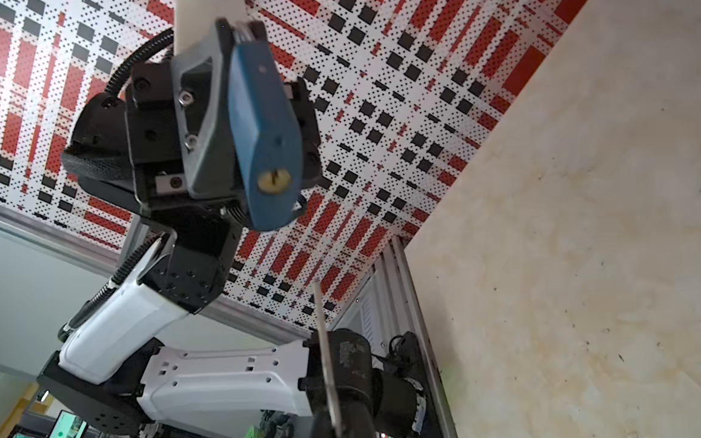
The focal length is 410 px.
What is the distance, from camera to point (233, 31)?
0.142m

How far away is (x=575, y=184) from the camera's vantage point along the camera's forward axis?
16.94 inches

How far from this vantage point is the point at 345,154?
2.244 ft

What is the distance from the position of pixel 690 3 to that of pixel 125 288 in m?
0.576

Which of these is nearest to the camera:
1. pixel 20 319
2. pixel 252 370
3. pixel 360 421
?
pixel 360 421

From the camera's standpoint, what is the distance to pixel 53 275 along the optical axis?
0.744 metres

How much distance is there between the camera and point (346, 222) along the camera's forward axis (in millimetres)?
749

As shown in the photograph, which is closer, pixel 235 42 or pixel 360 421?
pixel 360 421

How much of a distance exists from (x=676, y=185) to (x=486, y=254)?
210mm

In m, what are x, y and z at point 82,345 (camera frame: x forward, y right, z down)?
(0.399, -0.267, 0.117)

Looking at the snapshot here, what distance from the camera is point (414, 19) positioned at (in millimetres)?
588

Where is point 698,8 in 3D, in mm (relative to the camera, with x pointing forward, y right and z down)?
(383, 320, -183)

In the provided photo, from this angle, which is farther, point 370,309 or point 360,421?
point 370,309

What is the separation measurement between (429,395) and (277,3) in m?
0.522

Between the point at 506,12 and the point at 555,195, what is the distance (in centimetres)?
29.4

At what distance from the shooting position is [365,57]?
0.608 metres

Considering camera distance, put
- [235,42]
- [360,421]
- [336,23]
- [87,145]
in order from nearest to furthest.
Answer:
[360,421]
[235,42]
[87,145]
[336,23]

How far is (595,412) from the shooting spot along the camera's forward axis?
32.7cm

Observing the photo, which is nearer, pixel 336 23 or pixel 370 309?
pixel 336 23

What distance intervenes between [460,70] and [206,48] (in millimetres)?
543

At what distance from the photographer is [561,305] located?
15.35 inches

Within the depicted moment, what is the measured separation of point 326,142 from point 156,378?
1.315 ft

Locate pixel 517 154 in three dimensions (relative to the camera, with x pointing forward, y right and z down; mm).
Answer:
(536, 215, -79)
